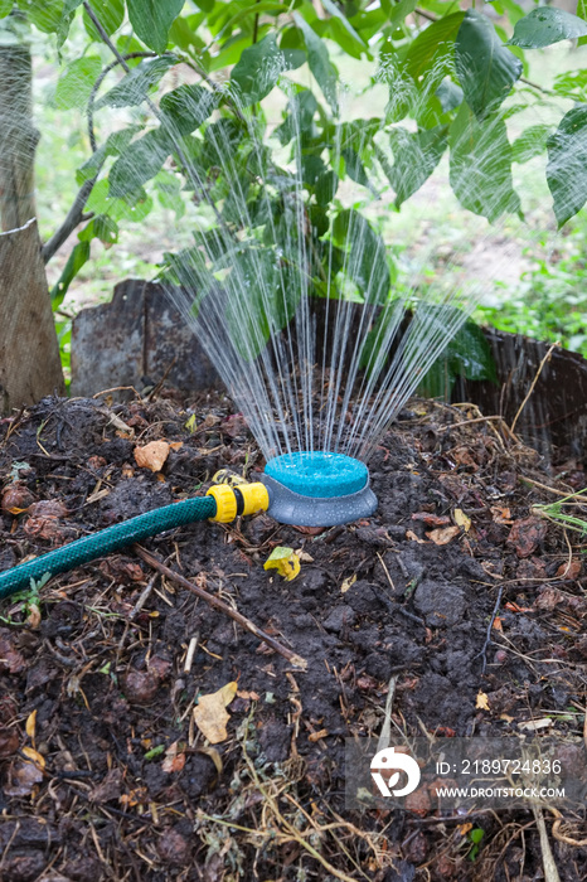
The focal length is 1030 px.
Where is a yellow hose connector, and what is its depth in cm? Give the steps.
Location: (238, 500)
Edges: (217, 504), (268, 495)
Size in the image = sqrt((268 - 217)^2 + (504 - 495)^2) = 52 px
Real size: about 4.7 cm
Distance from the camera = focal length * real size / size in the image = 1030 * 4.7 / 52 = 93.1 cm
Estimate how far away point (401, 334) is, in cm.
126.9
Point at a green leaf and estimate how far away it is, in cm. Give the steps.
Location: (481, 165)
Edges: (466, 105), (495, 219)
Size in the image = sqrt((495 - 466)^2 + (219 - 105)^2) = 118 px
Real size: about 12.3 cm
Distance from the camera = focal length * real size / size in the image = 1030 * 12.3 / 118 = 107.4 cm
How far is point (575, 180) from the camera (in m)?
0.927
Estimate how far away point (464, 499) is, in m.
1.000
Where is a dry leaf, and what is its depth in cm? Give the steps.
Location: (214, 713)
Edges: (208, 740), (227, 683)
Size in the image = sqrt((227 - 208)^2 + (740 - 683)^2) = 60 px
Real size: about 4.6 cm
Distance from the camera = focal length * real size / size in the image = 1030 * 4.6 / 60 = 79.0 cm
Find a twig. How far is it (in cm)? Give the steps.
Location: (221, 607)
Edges: (132, 546), (306, 667)
Size in the image = sqrt((306 - 132)^2 + (667 - 546)^2) = 212 px
Real size: about 17.1 cm
Distance from the camera = focal length * real size / size in the image = 1030 * 17.1 / 212 = 83.1 cm
